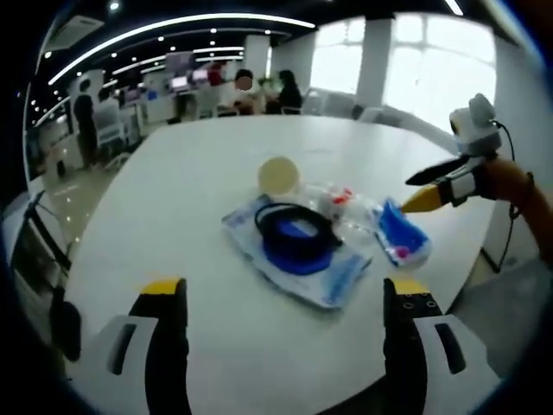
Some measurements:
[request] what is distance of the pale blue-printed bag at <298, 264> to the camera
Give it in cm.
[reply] 22.9 cm
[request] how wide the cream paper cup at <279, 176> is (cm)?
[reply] 7.3 cm
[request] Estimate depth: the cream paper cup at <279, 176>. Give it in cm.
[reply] 31.3 cm
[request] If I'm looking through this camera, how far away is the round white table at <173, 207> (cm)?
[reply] 31.0 cm
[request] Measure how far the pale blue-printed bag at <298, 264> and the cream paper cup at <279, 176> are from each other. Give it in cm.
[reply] 15.2 cm
